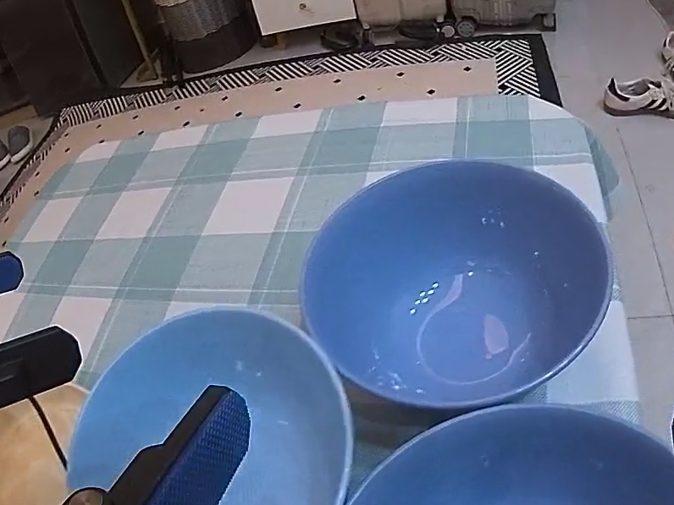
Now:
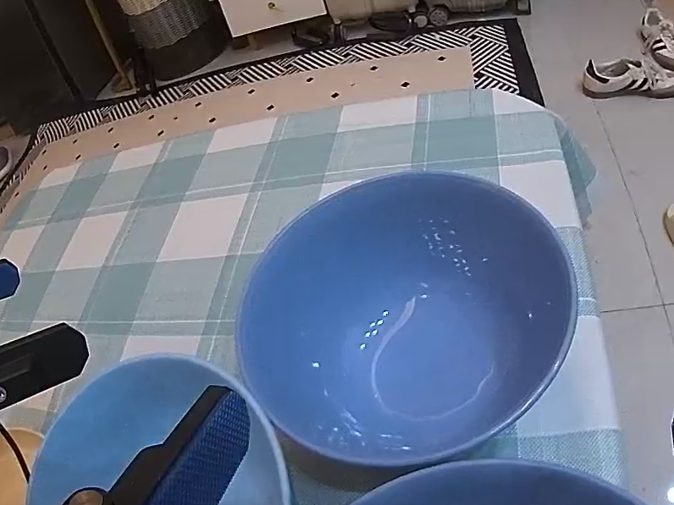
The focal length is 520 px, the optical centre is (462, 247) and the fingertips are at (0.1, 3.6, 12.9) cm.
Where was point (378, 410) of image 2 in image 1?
[423, 373]
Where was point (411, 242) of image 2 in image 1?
[461, 222]
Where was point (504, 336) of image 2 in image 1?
[539, 310]
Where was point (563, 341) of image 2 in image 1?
[598, 314]
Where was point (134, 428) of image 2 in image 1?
[184, 381]
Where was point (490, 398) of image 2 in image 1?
[526, 365]
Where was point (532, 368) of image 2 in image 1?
[566, 337]
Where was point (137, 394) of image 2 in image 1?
[186, 352]
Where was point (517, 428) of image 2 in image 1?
[549, 391]
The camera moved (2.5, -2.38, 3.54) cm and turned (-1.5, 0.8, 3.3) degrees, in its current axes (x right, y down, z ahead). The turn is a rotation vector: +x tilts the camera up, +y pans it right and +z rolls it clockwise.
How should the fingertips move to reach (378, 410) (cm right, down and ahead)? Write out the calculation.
Same point in image 1: (423, 373)
Lens distortion: too large to triangulate
Depth ≈ 30.6 cm
Right of the camera ≈ -5.1 cm
Down from the camera ≈ 10.0 cm
Offset = (right, down, depth) − fingertips = (-5.1, 10.0, 30.6) − (0.1, 3.6, 12.9) = (-5.2, 6.4, 17.7) cm
Is that point where the fingertips would close? no
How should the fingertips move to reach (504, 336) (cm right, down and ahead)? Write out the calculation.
Same point in image 1: (539, 310)
Lens distortion: small
Corrected for the turn = (539, 310) rotated by (1.5, -0.8, -3.3) degrees = (534, 292)
Parallax in y = 292 − 336 = -44 px
Pixels from centre = 292 − 247 = 45 px
Depth = (focal length × move down − pixels from centre × move ahead) / parallax = (520 × (-2.38) − 45 × 3.54) / (-44) = (-1237.6 − 159.3) / (-44) = -1396.9 / (-44) = 31.7 cm
Right of the camera = (x − centre x) × depth / focal length = (504 − 462) × 31.7 / 520 = 2.6 cm
Down from the camera = (y − centre y) × depth / focal length = (336 − 247) × 31.7 / 520 = 5.4 cm
Offset = (right, down, depth) − fingertips = (2.6, 5.4, 31.7) − (0.1, 3.6, 12.9) = (2.5, 1.8, 18.8) cm
Is that point where the fingertips would close? no
